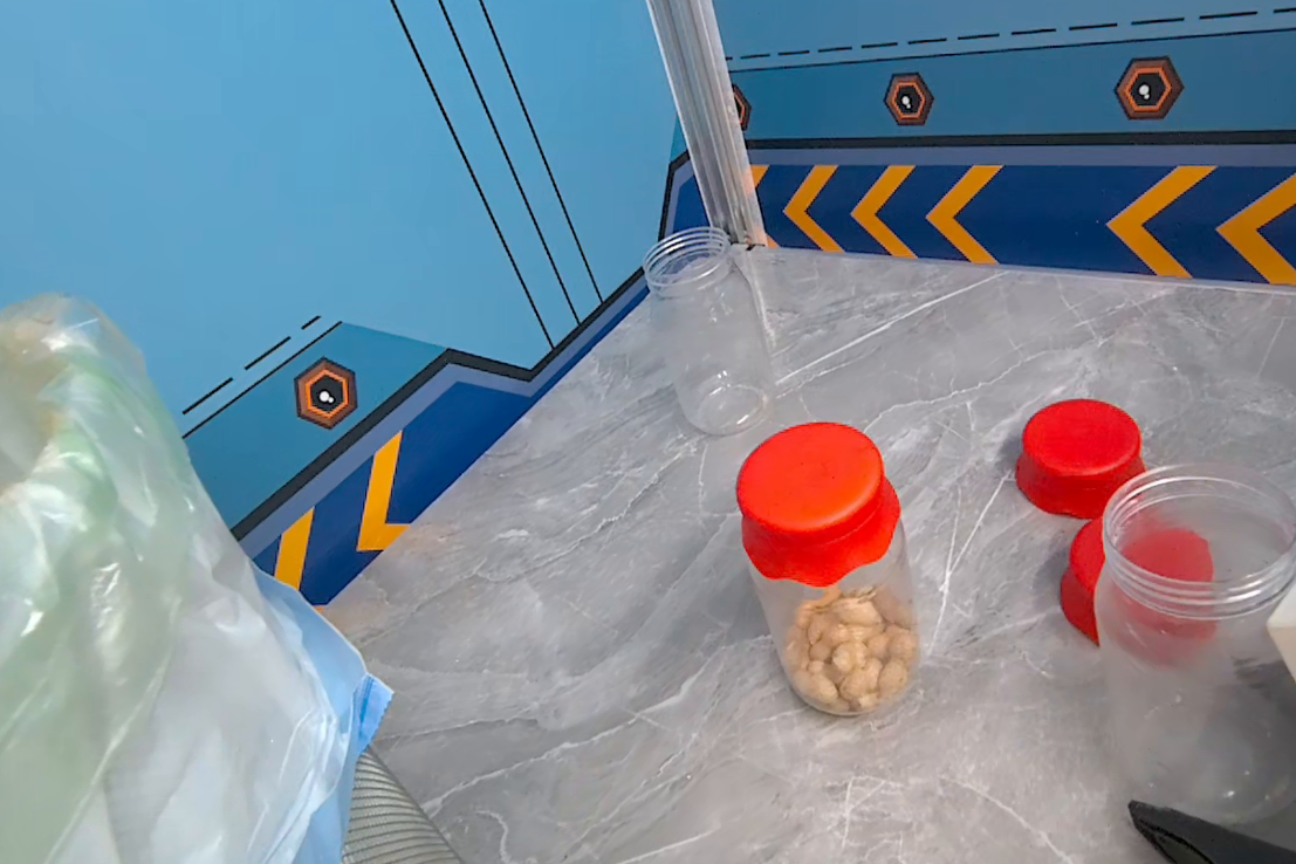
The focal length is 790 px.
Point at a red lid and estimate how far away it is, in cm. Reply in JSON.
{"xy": [818, 501], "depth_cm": 32.6}
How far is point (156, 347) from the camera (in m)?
0.474
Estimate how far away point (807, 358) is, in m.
0.640
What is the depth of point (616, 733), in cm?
43.1
